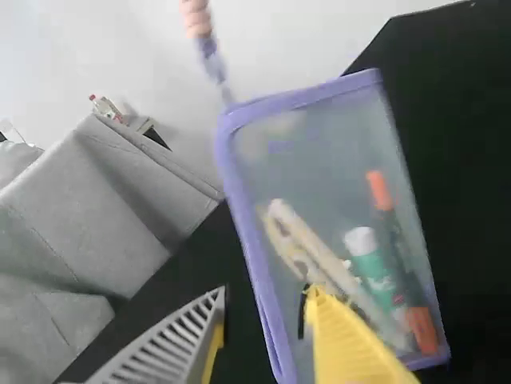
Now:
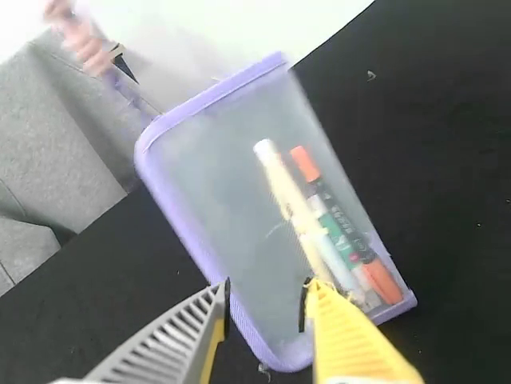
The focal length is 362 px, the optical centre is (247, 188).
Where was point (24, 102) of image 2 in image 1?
[73, 183]
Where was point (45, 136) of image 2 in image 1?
[93, 211]
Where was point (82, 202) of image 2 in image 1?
[131, 268]
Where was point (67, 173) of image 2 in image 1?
[116, 242]
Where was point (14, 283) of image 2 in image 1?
[76, 356]
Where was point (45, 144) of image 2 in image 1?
[95, 219]
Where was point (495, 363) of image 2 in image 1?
out of view
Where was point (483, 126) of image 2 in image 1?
out of view
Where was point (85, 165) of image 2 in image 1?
[131, 233]
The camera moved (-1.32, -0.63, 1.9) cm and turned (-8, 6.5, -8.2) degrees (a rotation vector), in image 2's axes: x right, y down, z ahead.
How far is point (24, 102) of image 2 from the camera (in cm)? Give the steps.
Match in image 1: (73, 183)
Lens distortion: small
Corrected for the turn = (73, 183) rotated by (8, -6.5, 8.2) degrees = (22, 100)
Disparity in x = 22 - 24 = -2 px, too small to triangulate
Depth ~ 58.6 cm
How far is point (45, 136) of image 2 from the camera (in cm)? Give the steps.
Match in image 1: (93, 211)
Lens distortion: small
Corrected for the turn = (93, 211) rotated by (8, -6.5, 8.2) degrees = (43, 134)
Disparity in x = 43 - 45 = -2 px, too small to triangulate
Depth ~ 61.9 cm
